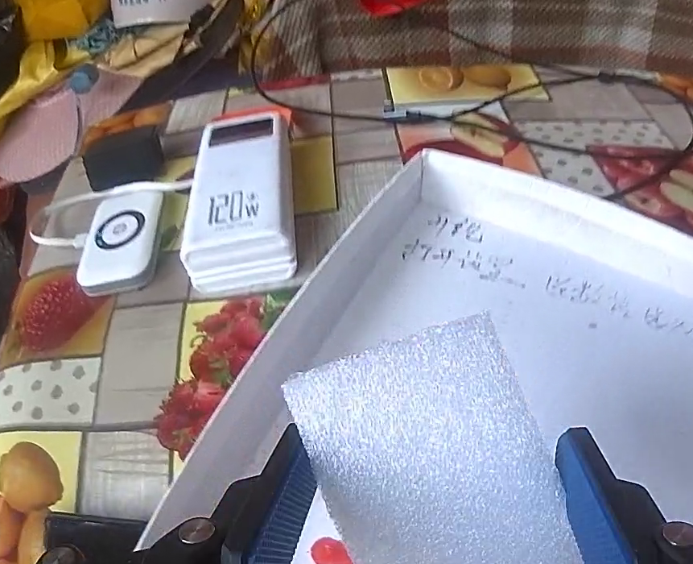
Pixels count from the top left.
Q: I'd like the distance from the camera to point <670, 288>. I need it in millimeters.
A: Estimated at 265 millimeters.
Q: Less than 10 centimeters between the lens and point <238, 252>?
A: No.
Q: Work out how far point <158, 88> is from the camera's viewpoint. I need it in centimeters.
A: Maybe 56.9 centimeters.
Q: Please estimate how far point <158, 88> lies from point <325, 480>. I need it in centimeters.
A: The distance is about 60.0 centimeters.
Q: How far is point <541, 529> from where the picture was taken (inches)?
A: About 3.6 inches from the camera.
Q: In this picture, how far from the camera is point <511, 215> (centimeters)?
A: That's 30.3 centimeters.
